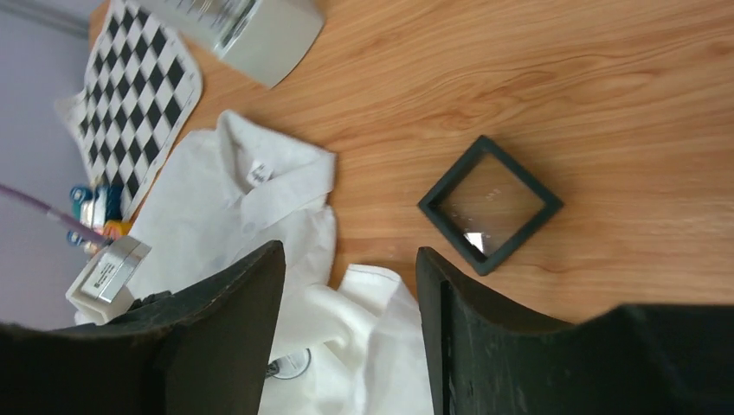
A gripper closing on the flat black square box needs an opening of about 6.9 cm.
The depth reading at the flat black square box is 26.4 cm.
